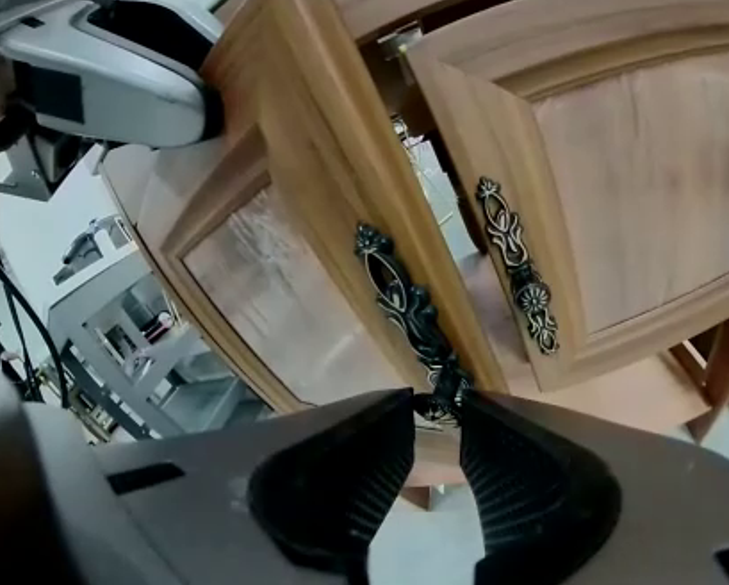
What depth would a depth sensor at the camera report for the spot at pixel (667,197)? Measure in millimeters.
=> 90
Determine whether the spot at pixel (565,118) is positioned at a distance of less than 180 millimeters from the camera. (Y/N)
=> Y.
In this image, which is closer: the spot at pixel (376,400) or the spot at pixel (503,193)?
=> spot at pixel (376,400)
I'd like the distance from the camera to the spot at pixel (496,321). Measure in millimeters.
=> 265
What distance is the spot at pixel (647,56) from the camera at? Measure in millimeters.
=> 53
